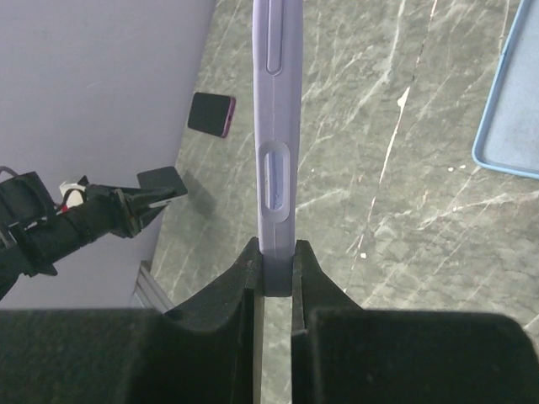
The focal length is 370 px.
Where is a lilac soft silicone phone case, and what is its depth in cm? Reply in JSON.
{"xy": [277, 24], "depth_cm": 9.0}
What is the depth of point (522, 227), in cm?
27.3
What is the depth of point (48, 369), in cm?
3.1
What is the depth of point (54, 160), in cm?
65.7
